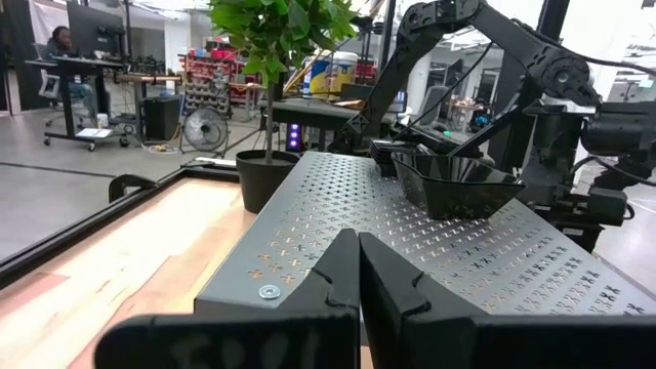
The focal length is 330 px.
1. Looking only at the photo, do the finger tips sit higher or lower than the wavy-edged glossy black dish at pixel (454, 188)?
Lower.
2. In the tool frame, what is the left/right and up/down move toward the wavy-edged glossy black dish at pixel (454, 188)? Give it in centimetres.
8.4 centimetres right / 3.1 centimetres down.
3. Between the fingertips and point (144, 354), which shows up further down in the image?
Point (144, 354).
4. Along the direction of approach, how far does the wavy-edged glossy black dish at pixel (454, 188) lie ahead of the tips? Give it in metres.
0.141 metres.
